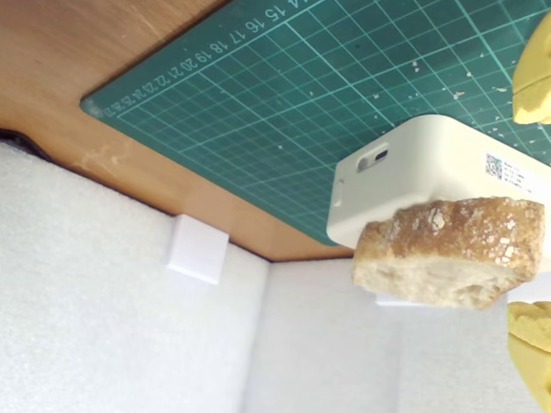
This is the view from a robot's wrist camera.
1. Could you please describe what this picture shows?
A piece of crusty bread is seen in front of a cream-coloured box-like device on a green cutting mat, with a wooden surface, pale panels and yellow gripper fingers also in view.
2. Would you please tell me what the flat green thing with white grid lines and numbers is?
It is a cutting mat.
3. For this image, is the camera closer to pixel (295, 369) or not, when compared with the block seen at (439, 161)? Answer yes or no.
No.
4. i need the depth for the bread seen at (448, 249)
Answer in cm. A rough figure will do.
24cm.
